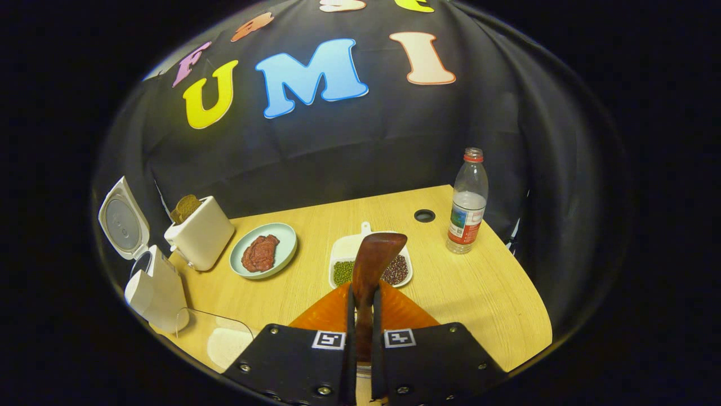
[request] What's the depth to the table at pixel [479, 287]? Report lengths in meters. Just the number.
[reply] 0.22
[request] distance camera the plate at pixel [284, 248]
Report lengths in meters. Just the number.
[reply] 0.41
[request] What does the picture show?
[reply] A gripper holds a brown wooden object over a light wooden table with food, a bottle and small appliances, in front of a black curtain with colorful letters.
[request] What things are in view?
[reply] A gripper, a brown wooden object, a table, a bottle, a plate of reddish food, a divided white dish, a toaster with bread, a white appliance with an open lid, and colorful letters.
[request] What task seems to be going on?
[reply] Handling a wooden utensil near food
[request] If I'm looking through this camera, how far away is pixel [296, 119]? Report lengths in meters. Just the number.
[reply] 0.48
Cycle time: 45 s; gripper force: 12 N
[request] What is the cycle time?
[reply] 45 s
